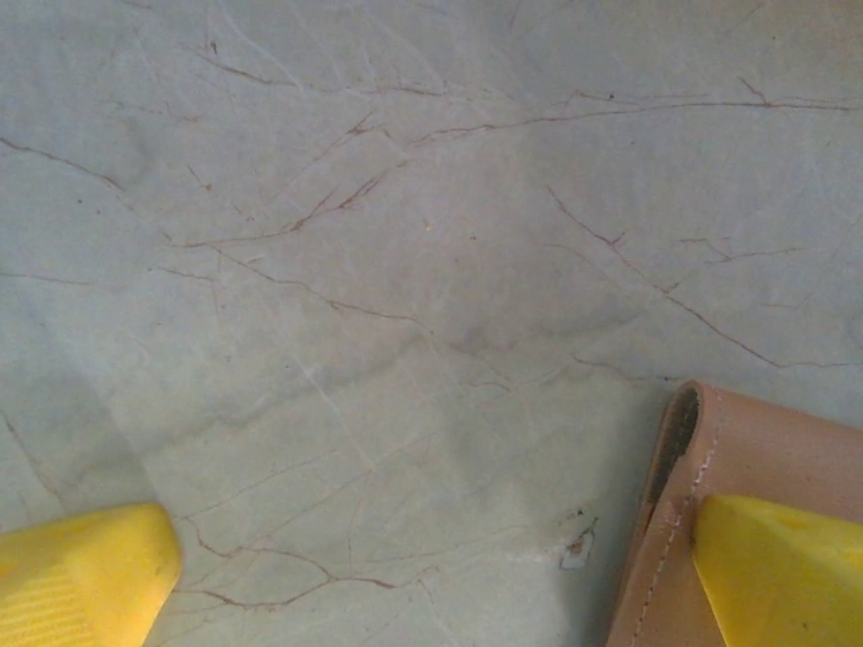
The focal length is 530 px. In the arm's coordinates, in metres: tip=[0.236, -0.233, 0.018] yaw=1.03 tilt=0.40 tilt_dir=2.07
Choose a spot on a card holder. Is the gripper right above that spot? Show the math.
Card holder: pixel (755, 452)
Where the gripper would land: (422, 512)
Error right in the image ≈ 0.056 m
Error up in the image ≈ 0.012 m
Image right, in the arm's axes = (cos(yaw), sin(yaw)) = (cos(1.03), sin(1.03)) = (0.515, 0.857)
Image up, in the arm's axes = (-sin(yaw), cos(yaw)) = (-0.857, 0.515)
Move = error right × image right + error up × image up = 0.056 × (0.515, 0.857) + 0.012 × (-0.857, 0.515) = (0.019, 0.054) m
Target = tip + move = (0.236, -0.233) + (0.019, 0.054) = (0.255, -0.179) m
Length of the move = √(0.019² + 0.054²) = 0.057 m
Lined up (within 0.02 m)? 0.057 ≥ 0.02, so no
